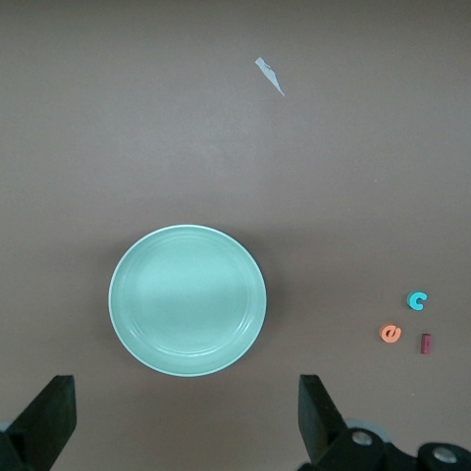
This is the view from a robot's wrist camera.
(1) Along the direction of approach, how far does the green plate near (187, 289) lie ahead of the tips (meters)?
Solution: 0.333m.
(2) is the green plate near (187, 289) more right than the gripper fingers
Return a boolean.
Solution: False
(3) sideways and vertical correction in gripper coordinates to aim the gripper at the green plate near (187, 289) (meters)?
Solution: Left by 0.022m and down by 0.033m.
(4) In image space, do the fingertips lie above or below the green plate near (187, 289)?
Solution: Below.
